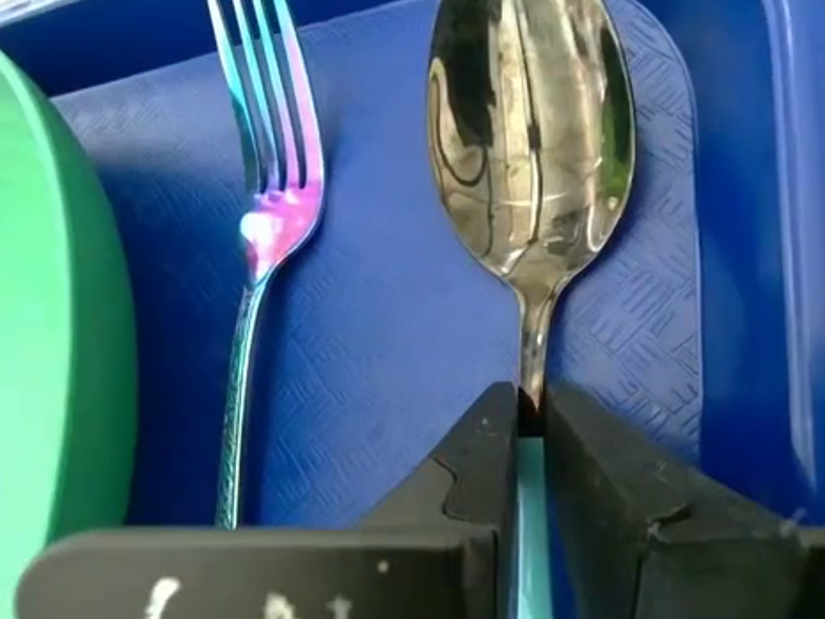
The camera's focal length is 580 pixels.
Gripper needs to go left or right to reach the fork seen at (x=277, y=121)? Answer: left
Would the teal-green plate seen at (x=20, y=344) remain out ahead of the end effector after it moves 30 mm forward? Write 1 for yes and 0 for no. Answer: 1
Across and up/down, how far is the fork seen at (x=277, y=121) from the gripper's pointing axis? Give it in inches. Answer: left by 2.4 in / up by 2.1 in
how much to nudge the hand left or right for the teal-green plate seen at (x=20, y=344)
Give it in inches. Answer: left by 5.7 in
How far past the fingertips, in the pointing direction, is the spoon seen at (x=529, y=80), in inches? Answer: about 1.1 in
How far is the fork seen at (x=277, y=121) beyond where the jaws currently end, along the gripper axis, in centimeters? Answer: about 5.4 cm
